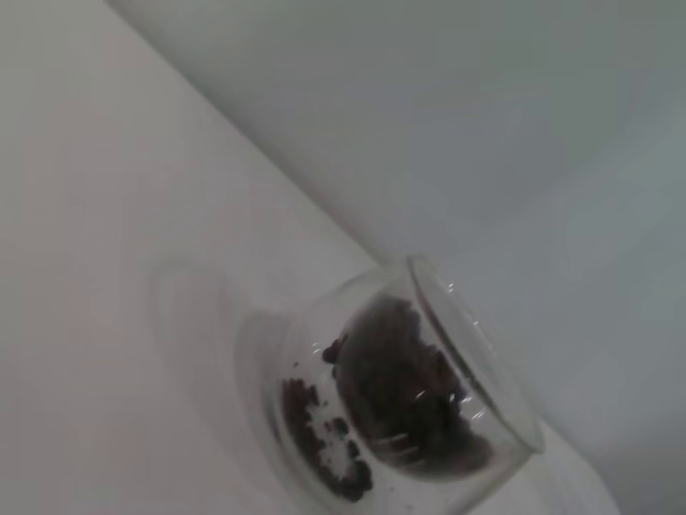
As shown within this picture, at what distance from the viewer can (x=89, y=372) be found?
0.188 meters

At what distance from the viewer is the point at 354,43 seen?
453 mm

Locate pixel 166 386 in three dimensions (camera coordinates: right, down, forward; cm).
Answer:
(-5.5, 4.1, 21.4)

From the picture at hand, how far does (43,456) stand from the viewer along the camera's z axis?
0.515 ft

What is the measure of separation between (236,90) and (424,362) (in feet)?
0.976

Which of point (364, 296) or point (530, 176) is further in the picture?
point (530, 176)

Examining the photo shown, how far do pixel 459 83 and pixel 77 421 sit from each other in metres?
0.395

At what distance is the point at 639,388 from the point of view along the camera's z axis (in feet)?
2.717

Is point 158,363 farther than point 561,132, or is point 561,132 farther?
point 561,132

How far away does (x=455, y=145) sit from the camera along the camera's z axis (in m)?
0.527

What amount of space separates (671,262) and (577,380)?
189 mm

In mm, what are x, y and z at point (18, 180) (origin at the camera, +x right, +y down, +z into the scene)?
(-103, -26, 215)

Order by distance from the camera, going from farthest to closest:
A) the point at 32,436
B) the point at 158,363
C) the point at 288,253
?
the point at 288,253 > the point at 158,363 > the point at 32,436

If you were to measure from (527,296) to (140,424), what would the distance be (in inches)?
21.19

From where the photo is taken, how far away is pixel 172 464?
0.193 meters

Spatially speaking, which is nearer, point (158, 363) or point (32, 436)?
point (32, 436)

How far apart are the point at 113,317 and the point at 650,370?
29.70 inches

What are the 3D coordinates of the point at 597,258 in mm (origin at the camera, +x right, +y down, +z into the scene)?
(257, -2, 647)

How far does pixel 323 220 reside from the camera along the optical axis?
20.61 inches

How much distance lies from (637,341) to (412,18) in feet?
1.636

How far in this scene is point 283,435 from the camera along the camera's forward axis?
25.2 cm

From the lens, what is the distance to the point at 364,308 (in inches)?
10.02

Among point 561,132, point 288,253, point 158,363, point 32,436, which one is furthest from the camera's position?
point 561,132
